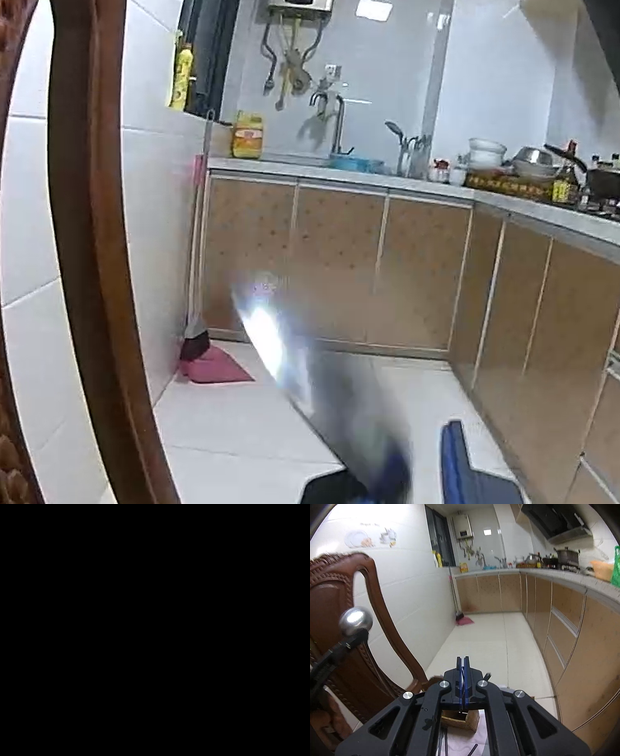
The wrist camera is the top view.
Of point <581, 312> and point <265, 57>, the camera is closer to point <581, 312>.
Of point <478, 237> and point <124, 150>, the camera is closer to point <124, 150>.
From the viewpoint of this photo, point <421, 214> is 2.11 m away.
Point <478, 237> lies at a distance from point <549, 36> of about 1.10 m.
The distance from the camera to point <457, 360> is 2.05 m.
